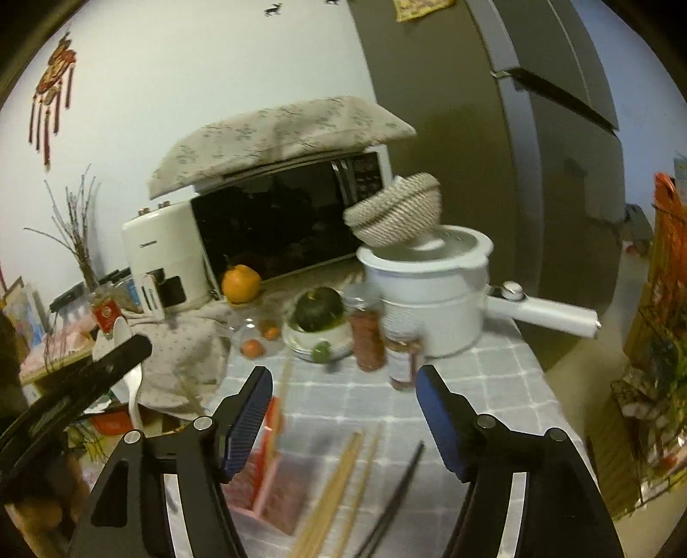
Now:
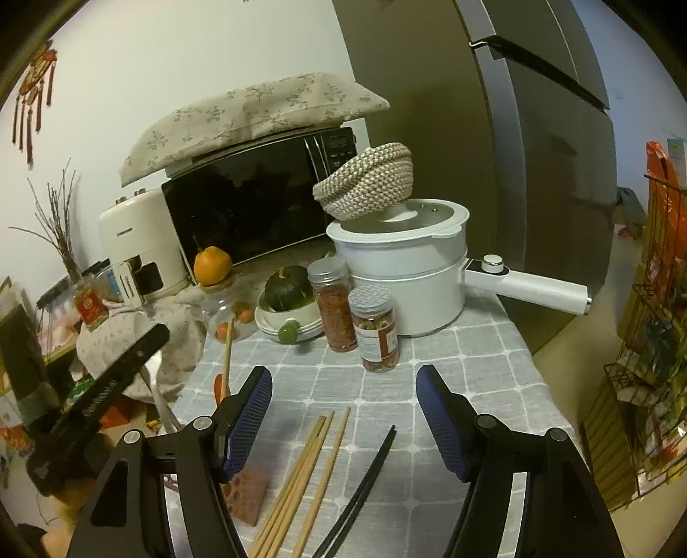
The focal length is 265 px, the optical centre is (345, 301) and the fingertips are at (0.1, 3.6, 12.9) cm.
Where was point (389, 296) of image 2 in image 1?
[420, 322]
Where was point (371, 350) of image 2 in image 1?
[401, 370]
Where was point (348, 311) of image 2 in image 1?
[379, 334]
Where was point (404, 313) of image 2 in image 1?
[431, 336]
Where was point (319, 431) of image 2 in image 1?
[351, 446]
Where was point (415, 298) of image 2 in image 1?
[441, 322]
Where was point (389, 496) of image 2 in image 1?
[420, 504]
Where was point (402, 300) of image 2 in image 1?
[430, 325]
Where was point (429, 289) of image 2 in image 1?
[453, 314]
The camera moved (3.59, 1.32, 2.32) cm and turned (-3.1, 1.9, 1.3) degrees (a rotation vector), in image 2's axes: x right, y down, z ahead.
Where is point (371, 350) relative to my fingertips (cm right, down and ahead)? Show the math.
Same point in image 1: (401, 370)
Lens distortion: too large to triangulate
Depth ≈ 34.9 cm
Right of the camera = (x − centre x) × depth / focal length = (371 − 345) × 34.9 / 265 = 3.4 cm
Down from the camera = (y − centre y) × depth / focal length = (350 − 301) × 34.9 / 265 = 6.5 cm
From the fingertips = (right, down, depth) − fingertips = (3.4, 6.5, 34.9) − (0.1, 3.6, 12.9) = (3.3, 2.9, 22.0) cm
Is that point where the fingertips would close? no
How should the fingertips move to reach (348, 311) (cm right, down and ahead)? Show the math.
Same point in image 1: (379, 334)
Lens distortion: small
Corrected for the turn = (379, 334) rotated by (3.1, -1.9, -1.3) degrees = (371, 319)
Disparity in x = 371 − 348 = 23 px
Pixels from centre = 371 − 345 = 26 px
Depth = (focal length × move right − pixels from centre × move ahead) / disparity = (265 × 3.59 − 26 × 2.32) / 23 = (951.35 − 60.32) / 23 = 891.03 / 23 = 38.7 cm
Right of the camera = (x − centre x) × depth / focal length = (348 − 345) × 38.7 / 265 = 0.4 cm
Down from the camera = (y − centre y) × depth / focal length = (311 − 301) × 38.7 / 265 = 1.5 cm
From the fingertips = (right, down, depth) − fingertips = (0.4, 1.5, 38.7) − (0.1, 3.6, 12.9) = (0.3, -2.1, 25.8) cm
Is that point where the fingertips would close? no
